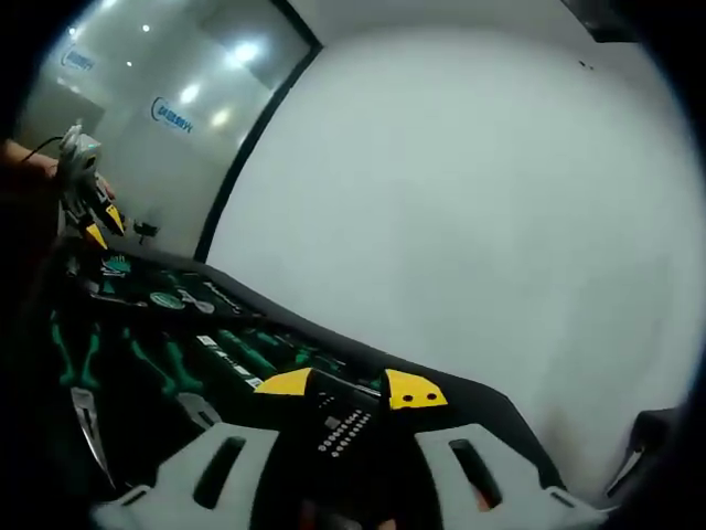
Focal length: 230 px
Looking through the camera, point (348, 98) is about 0.808 m away.
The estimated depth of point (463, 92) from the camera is 0.601 m.
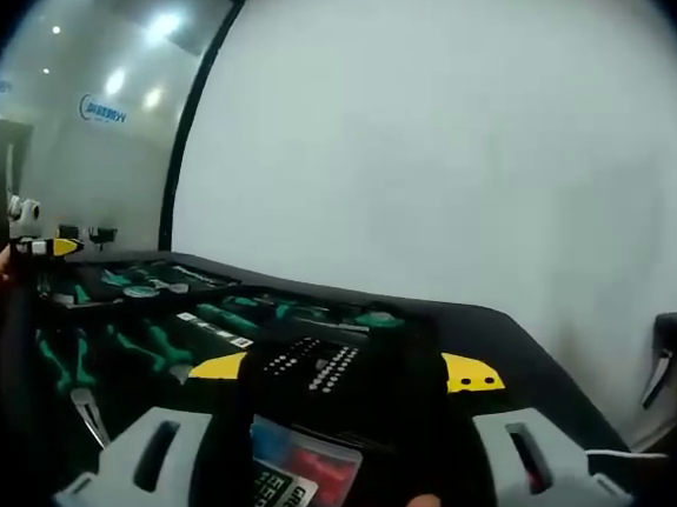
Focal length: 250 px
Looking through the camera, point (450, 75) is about 0.494 m away.
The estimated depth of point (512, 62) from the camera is 0.411 m.
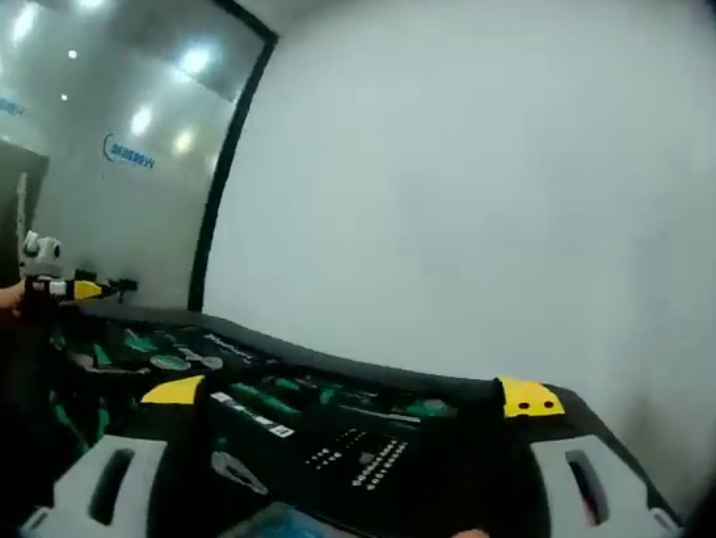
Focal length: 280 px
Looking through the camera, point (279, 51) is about 1.094 m away.
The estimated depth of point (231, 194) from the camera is 1.017 m.
